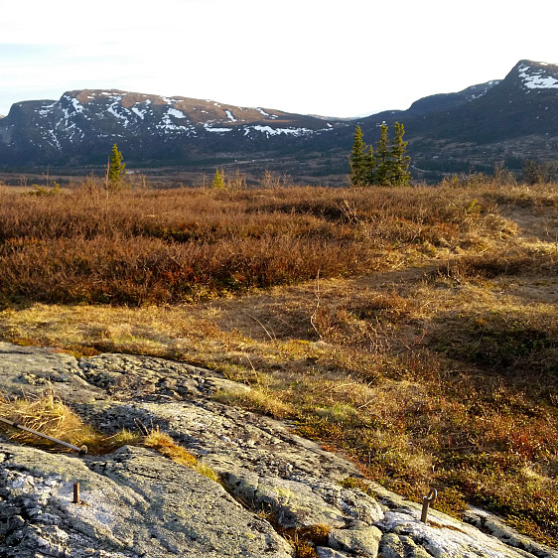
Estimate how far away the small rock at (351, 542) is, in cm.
293.2
